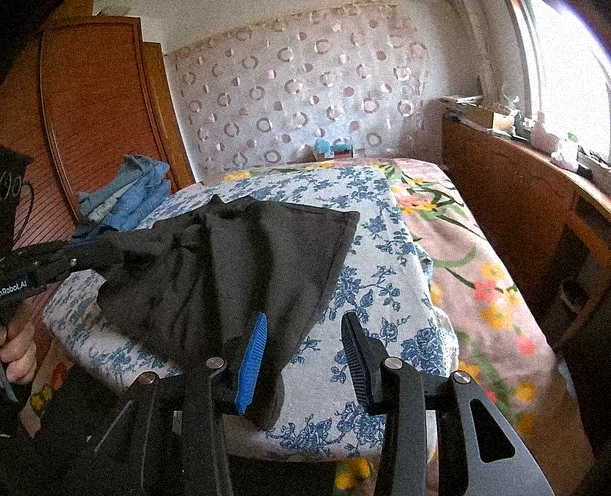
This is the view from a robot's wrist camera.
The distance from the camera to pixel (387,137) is 1855 mm.
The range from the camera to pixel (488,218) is 1280 mm.
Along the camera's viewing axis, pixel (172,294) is 234 mm out.
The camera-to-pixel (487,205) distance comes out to 1262 mm.
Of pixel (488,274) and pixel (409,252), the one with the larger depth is pixel (488,274).
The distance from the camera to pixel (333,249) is 249 mm.
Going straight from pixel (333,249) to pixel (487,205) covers 1656 mm.
